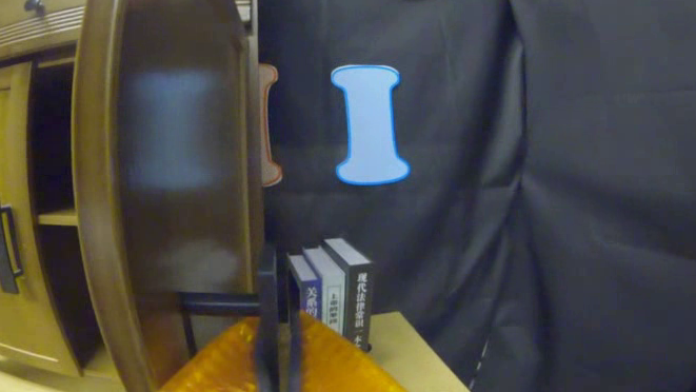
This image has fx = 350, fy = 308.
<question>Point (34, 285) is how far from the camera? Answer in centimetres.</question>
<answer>It's 26.1 cm away.</answer>
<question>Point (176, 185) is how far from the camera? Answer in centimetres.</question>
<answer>It's 11.8 cm away.</answer>
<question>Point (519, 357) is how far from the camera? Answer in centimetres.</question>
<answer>It's 76.9 cm away.</answer>
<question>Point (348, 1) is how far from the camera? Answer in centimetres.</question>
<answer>It's 67.5 cm away.</answer>
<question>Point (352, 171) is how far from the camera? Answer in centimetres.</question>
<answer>It's 70.6 cm away.</answer>
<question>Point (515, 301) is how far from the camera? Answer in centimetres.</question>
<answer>It's 82.2 cm away.</answer>
